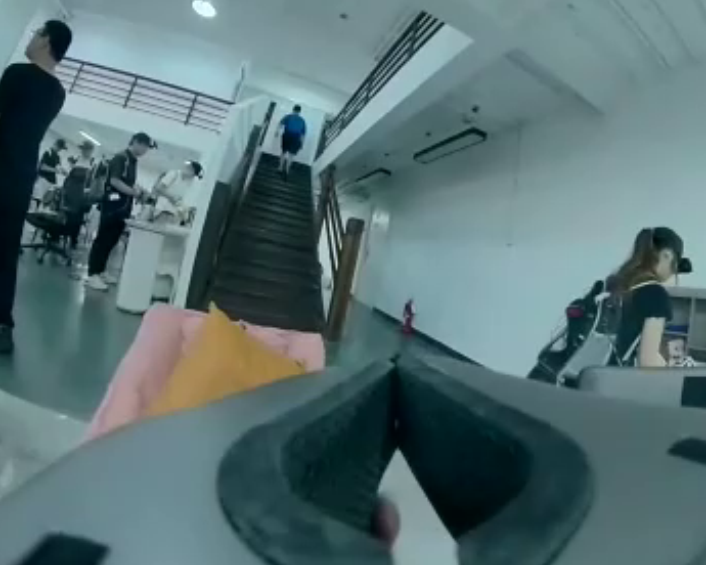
Operator: how far away is the point at (271, 285) from the camera in this shot
Robot: About 3.63 metres.
Operator: When you look at this photo, can you tell me which of the two, the armchair located at (148, 373) or the point at (424, 177), is positioned farther away from the camera that took it?
Robot: The point at (424, 177).
Operator: What's the depth to the point at (134, 97)?
Robot: About 5.32 metres.
Operator: Range to the point at (287, 371)?
Robot: About 1.03 metres.
Operator: How far do you reckon the armchair located at (148, 373) is from the point at (655, 211)?
Robot: About 2.75 metres.
